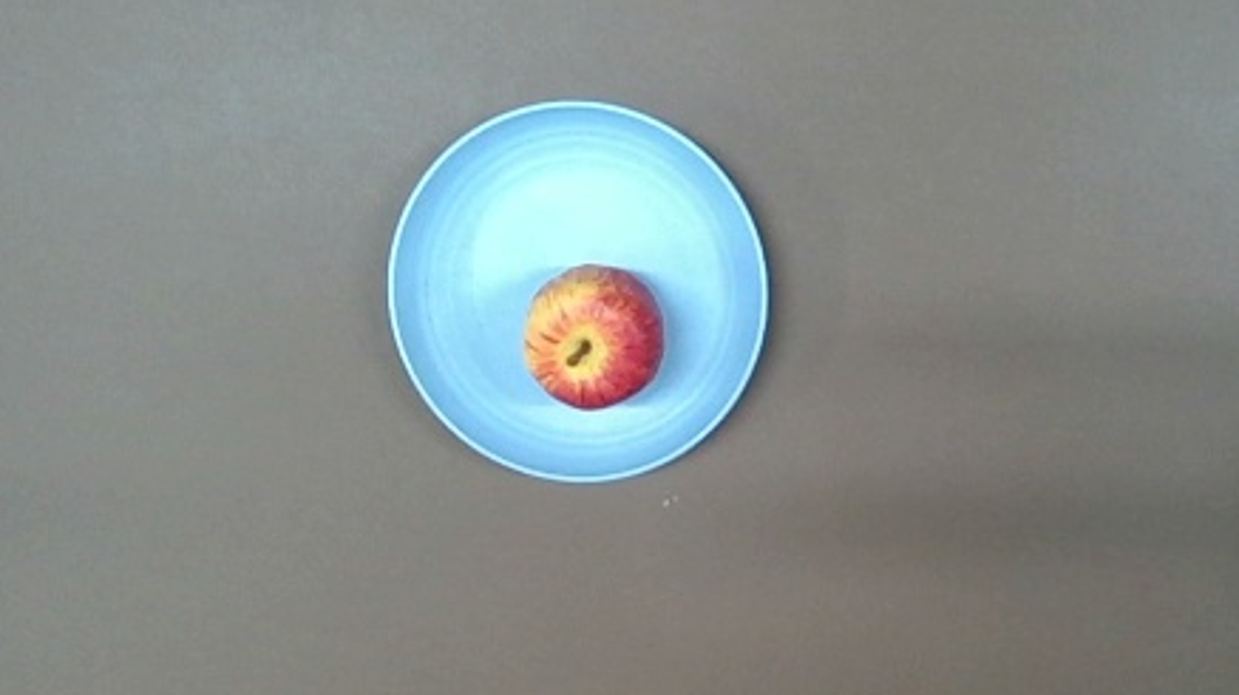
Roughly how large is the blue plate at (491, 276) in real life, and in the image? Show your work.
Physical span ≈ 20.2 cm
Opposite edges: (387, 293), (769, 293)
Span in the image = 769 − 387 = 382 px
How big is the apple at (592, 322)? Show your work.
Physical span ≈ 7.2 cm
Opposite edges: (592, 265), (592, 409)
Span in the image = 409 − 265 = 144 px
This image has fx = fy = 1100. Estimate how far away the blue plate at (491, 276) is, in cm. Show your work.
Depth = focal length × physical span / span in the image = 1100 × 20.2 / 382 = 58.2 cm
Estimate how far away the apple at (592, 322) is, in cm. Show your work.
Depth = focal length × physical span / span in the image = 1100 × 7.2 / 144 = 55.0 cm
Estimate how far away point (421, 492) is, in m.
0.63
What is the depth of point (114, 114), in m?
0.58
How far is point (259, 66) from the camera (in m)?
0.57
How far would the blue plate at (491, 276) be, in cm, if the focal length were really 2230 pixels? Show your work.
Depth = focal length × physical span / span in the image = 2230 × 20.2 / 382 = 117.9 cm
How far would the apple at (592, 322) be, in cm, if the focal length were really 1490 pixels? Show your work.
Depth = focal length × physical span / span in the image = 1490 × 7.2 / 144 = 74.5 cm
